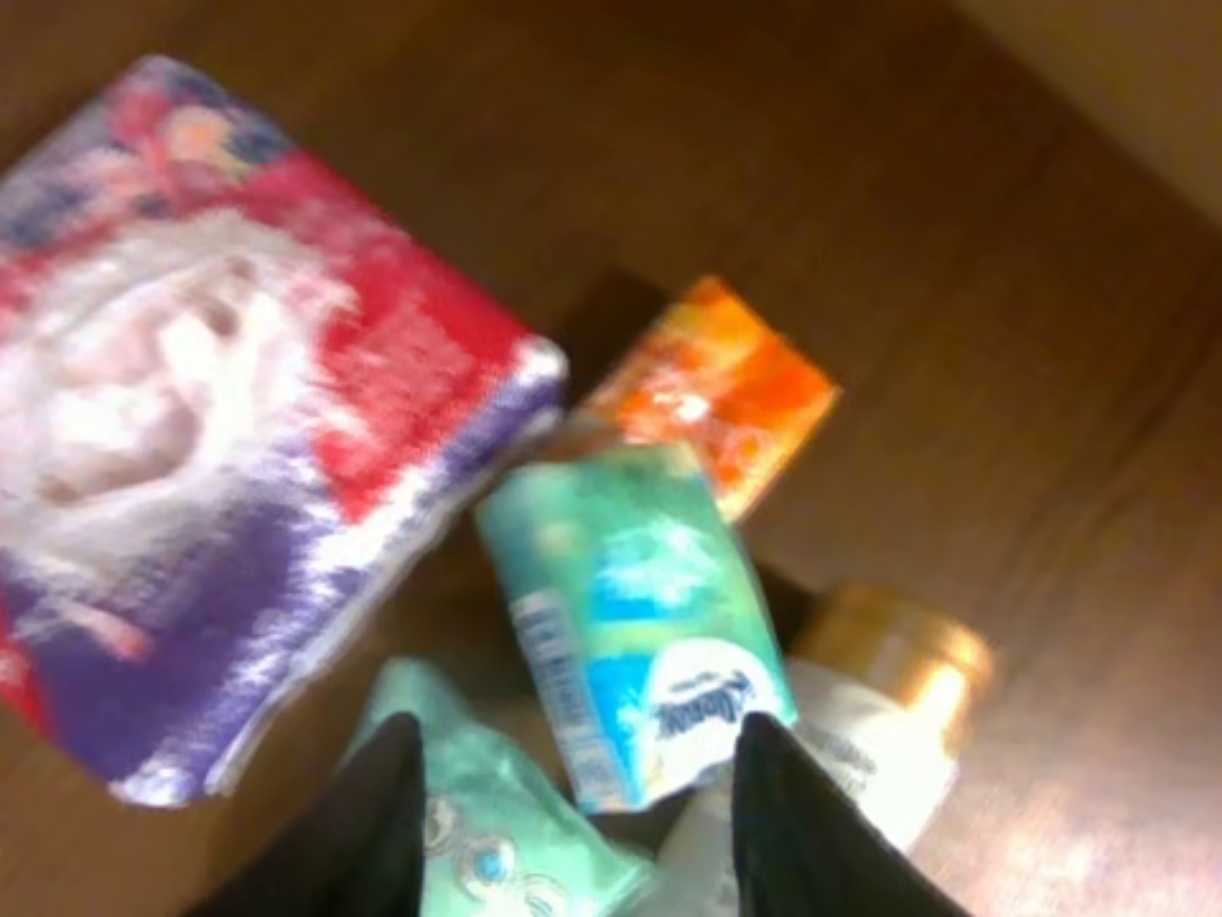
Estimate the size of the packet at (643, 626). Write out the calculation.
True size ≈ 7.4 cm
Opposite edges: (583, 462), (699, 777)
Size in the image = √((699 − 583)² + (777 − 462)²) = 336 px
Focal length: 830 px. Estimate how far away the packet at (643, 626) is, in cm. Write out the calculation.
Distance = focal length × true size / size in the image = 830 × 7.4 / 336 = 18.3 cm
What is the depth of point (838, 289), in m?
0.27
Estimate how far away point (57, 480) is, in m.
0.17
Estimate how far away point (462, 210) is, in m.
0.26
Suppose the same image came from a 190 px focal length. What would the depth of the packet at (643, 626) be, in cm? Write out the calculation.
Distance = focal length × true size / size in the image = 190 × 7.4 / 336 = 4.2 cm
